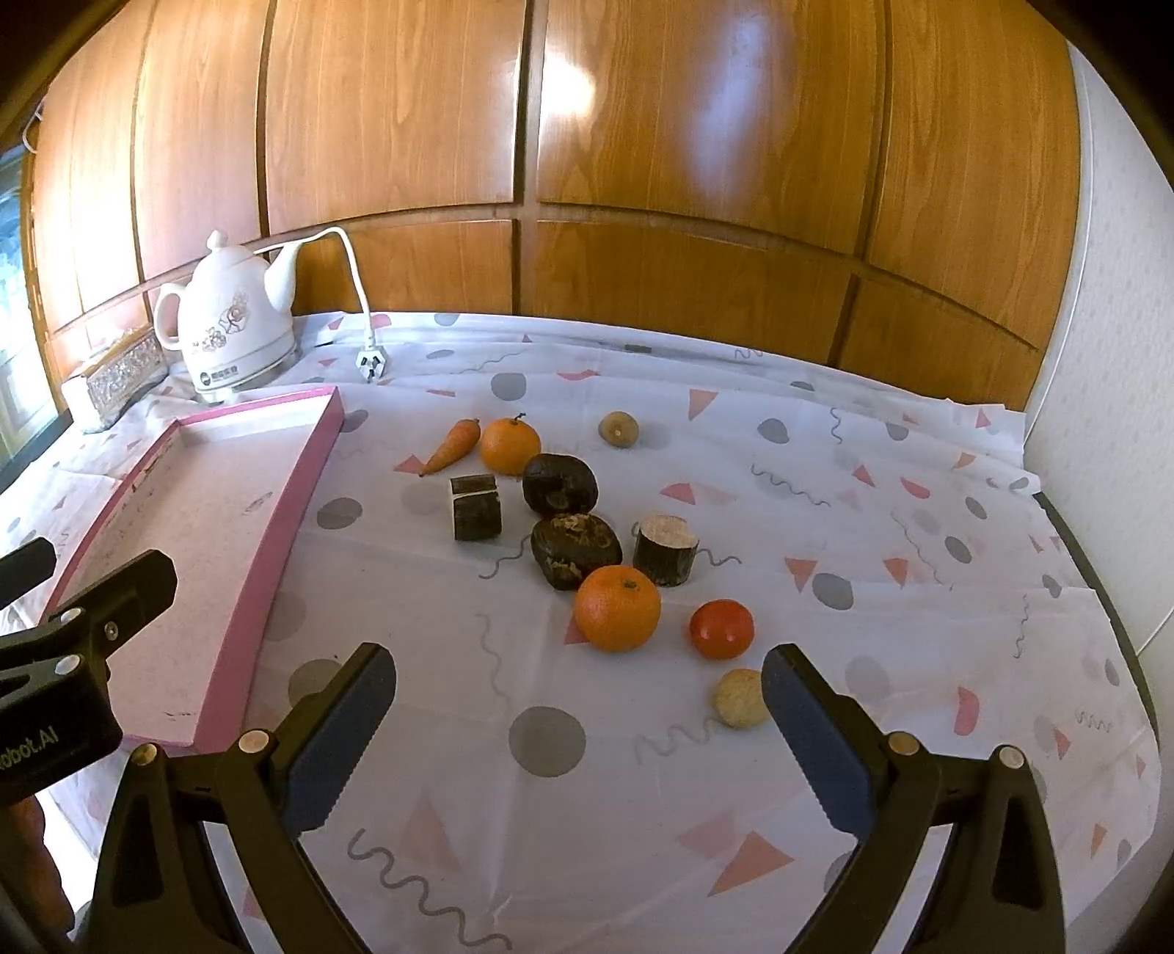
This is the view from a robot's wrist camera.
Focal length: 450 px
<question>Give me the width of the orange at (617,601), please. Report lengths in meters. Tell me briefly.</question>
<answer>Looks like 0.038m.</answer>
<question>How long would a straight line from the orange at (617,601) to the pink-edged shallow box at (218,494) be? Report lengths in meters. Tell me briefly.</question>
<answer>0.294m or so.</answer>
<question>Report the depth value at the orange at (617,601). Report lengths in meters. Tell me briefly.</question>
<answer>About 0.189m from the camera.</answer>
